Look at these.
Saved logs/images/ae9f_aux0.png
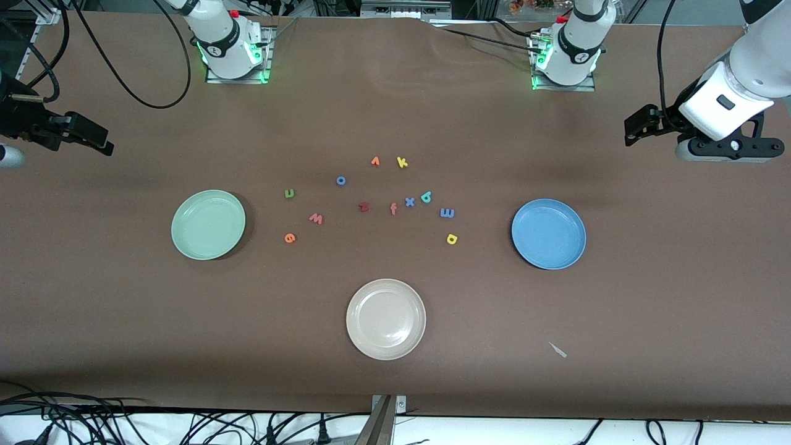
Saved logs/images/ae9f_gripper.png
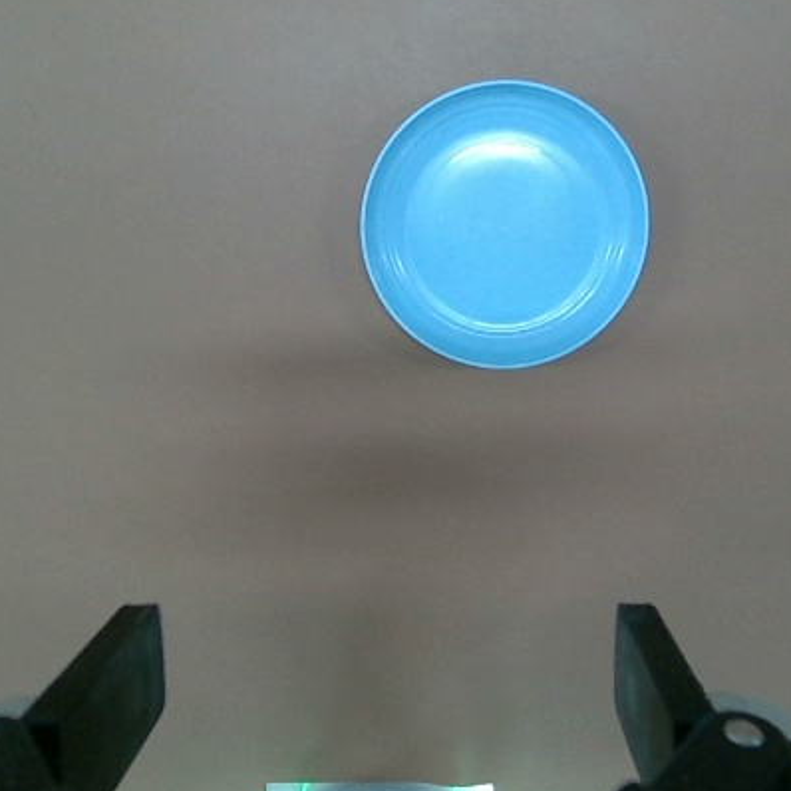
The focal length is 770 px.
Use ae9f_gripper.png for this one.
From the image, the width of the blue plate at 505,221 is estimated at 20 centimeters.
